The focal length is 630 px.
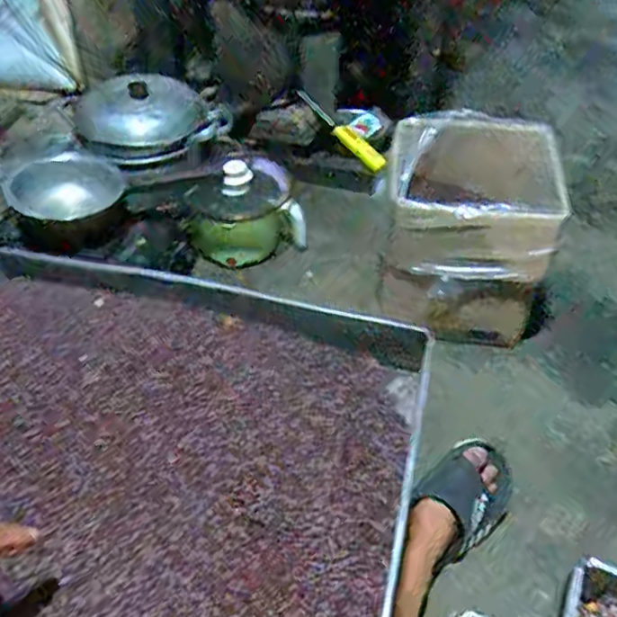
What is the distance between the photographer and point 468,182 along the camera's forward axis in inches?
47.32

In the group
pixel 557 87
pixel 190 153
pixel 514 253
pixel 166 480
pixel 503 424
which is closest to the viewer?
pixel 166 480

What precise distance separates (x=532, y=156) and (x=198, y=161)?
0.659m

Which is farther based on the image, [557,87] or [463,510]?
[557,87]

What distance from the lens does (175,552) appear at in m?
0.457

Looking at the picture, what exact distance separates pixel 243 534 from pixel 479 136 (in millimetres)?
929

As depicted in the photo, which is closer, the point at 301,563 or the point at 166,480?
the point at 301,563

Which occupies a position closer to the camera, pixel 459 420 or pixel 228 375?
pixel 228 375

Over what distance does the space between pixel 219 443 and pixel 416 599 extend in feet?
1.221

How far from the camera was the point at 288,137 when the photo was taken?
1521 mm

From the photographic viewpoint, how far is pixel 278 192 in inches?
51.47

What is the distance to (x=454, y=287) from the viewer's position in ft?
3.517

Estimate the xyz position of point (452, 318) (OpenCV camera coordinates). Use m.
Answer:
(0.258, 0.018, 1.118)

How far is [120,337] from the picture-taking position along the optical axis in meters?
0.586

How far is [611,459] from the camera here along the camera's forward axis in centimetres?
108.1

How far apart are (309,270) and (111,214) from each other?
411 millimetres

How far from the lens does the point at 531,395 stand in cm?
113.5

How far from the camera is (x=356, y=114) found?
1606mm

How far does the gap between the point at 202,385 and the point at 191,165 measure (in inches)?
31.74

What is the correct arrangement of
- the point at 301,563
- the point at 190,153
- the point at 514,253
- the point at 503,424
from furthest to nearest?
the point at 190,153 > the point at 503,424 > the point at 514,253 > the point at 301,563

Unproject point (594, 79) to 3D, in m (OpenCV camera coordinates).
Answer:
(0.789, -0.632, 1.728)

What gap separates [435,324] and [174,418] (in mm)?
685

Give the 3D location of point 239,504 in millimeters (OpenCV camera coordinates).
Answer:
(-53, 150, 480)
